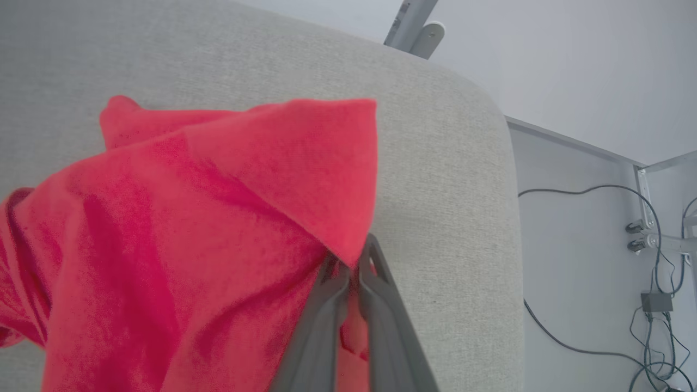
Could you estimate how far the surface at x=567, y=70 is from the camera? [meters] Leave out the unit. 0.614
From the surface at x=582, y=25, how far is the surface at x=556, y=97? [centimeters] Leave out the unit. 24.0
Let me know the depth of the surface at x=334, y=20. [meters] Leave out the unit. 0.440
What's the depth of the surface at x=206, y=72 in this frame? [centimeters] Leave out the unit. 23.9
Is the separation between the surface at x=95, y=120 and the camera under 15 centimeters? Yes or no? no
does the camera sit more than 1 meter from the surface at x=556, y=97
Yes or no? no
